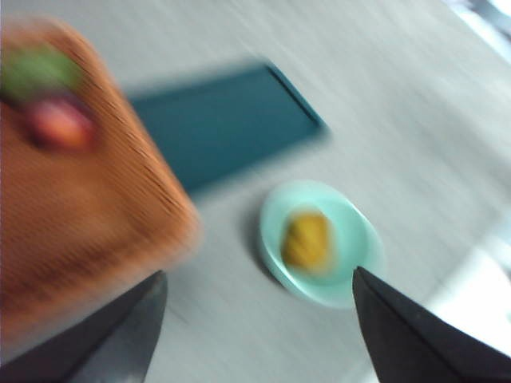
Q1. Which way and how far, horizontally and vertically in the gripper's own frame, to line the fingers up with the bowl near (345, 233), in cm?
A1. Right: 9.2cm / down: 11.4cm

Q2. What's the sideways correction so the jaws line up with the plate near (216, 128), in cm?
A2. Left: 5.7cm

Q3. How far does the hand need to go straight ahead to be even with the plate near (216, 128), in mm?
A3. About 348mm

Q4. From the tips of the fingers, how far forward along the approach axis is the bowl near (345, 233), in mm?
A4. About 258mm

